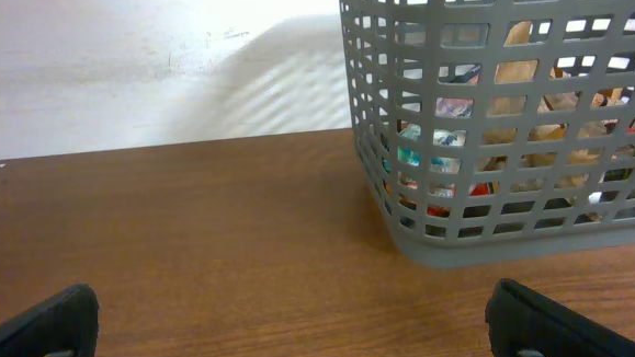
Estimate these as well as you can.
distance from camera to the surface at <356, 283>: 326 mm
est. distance the surface at <356, 283> to the surface at <191, 3>: 442 mm
point-to-point distance the surface at <168, 96>–the surface at <370, 67>: 385 mm
camera depth of the surface at <423, 163>: 265 mm
the surface at <191, 3> camera depth: 500 mm
farther from lens, the surface at <168, 96> or the surface at <489, 260>: The surface at <168, 96>
